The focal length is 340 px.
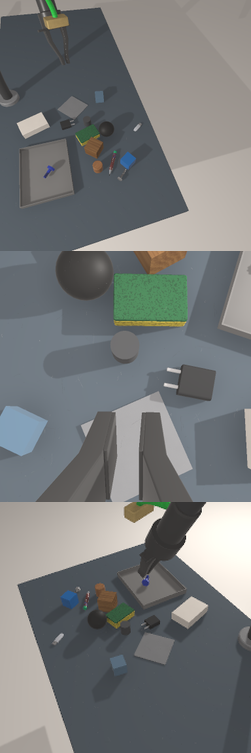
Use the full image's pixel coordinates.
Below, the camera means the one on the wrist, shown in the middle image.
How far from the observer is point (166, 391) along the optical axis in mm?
419

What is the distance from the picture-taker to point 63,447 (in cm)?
41.4

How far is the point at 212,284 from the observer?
1.417 feet

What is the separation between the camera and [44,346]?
427mm

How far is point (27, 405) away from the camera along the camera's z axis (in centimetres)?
42.0

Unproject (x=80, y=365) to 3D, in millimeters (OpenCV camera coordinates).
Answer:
(-55, -14, 424)

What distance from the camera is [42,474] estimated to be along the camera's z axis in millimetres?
411

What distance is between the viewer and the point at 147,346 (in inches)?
16.73

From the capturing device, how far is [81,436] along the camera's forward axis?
415mm

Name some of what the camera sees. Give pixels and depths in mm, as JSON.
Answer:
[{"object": "ball", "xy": [84, 271], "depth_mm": 369}, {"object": "charger", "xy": [194, 382], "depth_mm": 400}, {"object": "tile", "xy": [130, 445], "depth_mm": 410}, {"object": "block", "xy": [18, 430], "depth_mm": 378}, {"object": "sponge", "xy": [150, 300], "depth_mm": 400}, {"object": "cylinder", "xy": [125, 346], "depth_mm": 388}]
